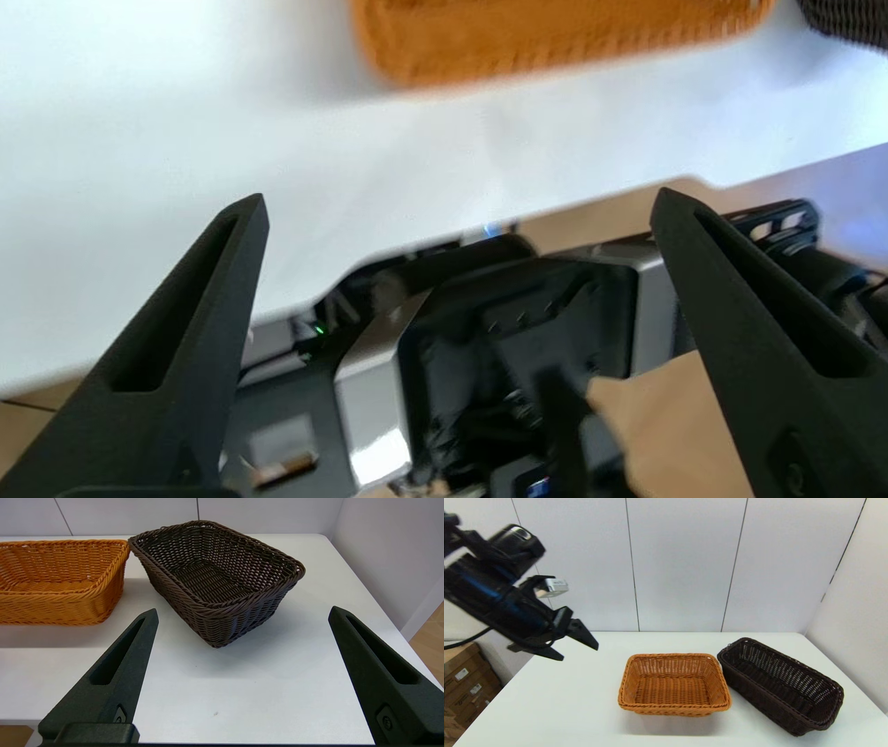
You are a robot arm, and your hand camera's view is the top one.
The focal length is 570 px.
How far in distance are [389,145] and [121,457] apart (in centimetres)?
34.2

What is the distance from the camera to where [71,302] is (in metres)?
0.340

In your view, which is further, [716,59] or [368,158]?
[716,59]

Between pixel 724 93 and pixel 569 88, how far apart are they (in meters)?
0.170

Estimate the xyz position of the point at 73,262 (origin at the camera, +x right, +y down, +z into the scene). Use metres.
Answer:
(-0.222, 0.008, 0.332)

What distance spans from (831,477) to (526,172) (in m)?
0.387

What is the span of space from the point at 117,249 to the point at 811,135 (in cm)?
63.5

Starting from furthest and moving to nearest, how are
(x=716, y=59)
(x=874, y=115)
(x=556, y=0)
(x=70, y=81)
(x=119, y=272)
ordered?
(x=874, y=115), (x=716, y=59), (x=556, y=0), (x=119, y=272), (x=70, y=81)

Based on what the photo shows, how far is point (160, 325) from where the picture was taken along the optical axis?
8.7 centimetres

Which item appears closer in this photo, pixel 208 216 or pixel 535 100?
pixel 208 216

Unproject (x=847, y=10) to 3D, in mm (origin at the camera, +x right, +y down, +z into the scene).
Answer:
(318, -188, 451)

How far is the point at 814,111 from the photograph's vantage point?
0.576 meters

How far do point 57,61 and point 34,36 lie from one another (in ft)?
0.050

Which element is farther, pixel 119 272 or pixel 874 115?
pixel 874 115

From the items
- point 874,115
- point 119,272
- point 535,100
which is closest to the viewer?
point 119,272

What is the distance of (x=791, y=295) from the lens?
0.093m

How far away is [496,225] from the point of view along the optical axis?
0.455 metres

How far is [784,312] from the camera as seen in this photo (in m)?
0.093

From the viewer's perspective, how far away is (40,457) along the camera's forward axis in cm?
6.4

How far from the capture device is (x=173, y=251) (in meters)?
0.356

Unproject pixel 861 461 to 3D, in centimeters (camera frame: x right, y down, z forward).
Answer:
(4.8, 2.5, 6.8)

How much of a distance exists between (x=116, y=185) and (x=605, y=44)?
0.300m

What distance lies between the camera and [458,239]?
0.444 meters
